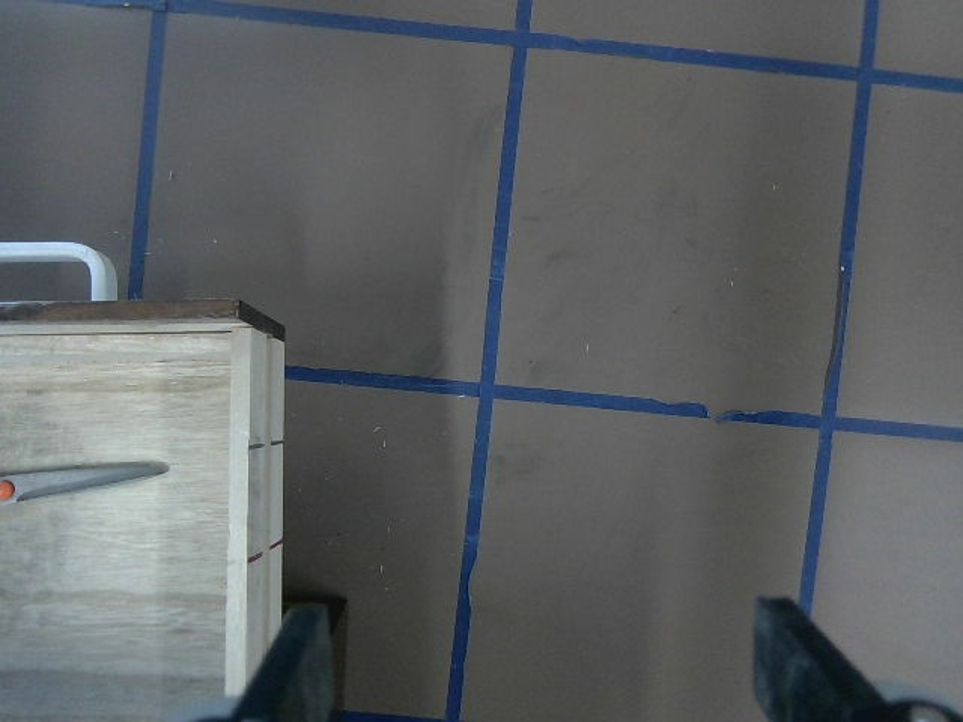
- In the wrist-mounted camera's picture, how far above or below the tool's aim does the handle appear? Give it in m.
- 0.093 m up
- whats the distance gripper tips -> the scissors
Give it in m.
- 0.322 m
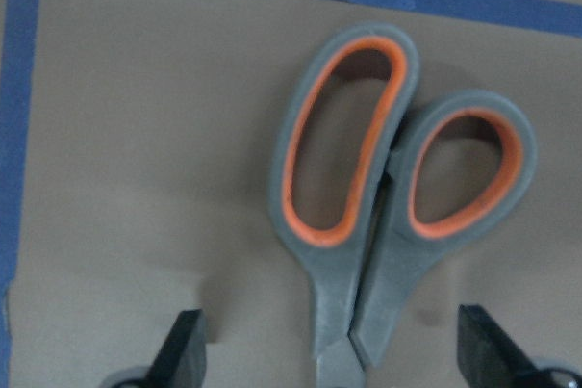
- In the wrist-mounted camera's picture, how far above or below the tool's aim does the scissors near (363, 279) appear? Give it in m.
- 0.020 m up
